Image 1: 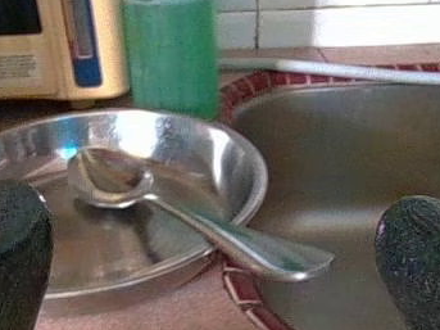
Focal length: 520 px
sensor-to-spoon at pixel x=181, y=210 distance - 22.1 cm.
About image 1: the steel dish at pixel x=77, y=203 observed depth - 25.8 cm.
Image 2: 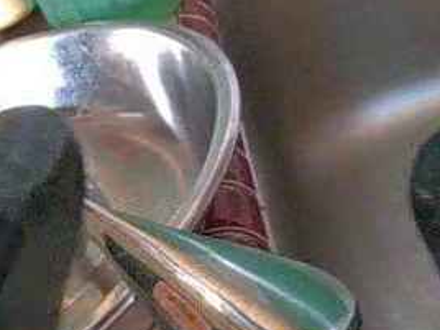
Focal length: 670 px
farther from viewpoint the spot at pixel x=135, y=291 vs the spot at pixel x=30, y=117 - The spot at pixel x=135, y=291.
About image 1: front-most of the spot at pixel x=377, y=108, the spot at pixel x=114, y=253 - The spot at pixel x=114, y=253.
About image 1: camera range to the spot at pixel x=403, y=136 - 46.6 cm.
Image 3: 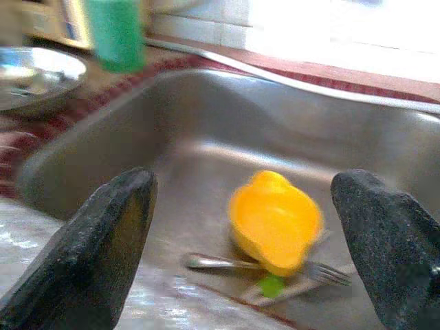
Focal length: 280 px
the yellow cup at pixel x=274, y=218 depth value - 33.7 cm.
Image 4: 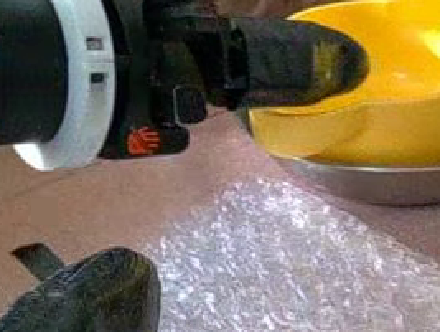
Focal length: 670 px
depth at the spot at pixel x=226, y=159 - 34.9 cm.
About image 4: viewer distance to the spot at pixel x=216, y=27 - 21.4 cm.
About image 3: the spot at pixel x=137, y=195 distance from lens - 8.0 cm.
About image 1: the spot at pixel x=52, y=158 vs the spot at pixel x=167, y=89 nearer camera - The spot at pixel x=52, y=158.
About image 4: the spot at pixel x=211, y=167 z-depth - 34.3 cm.
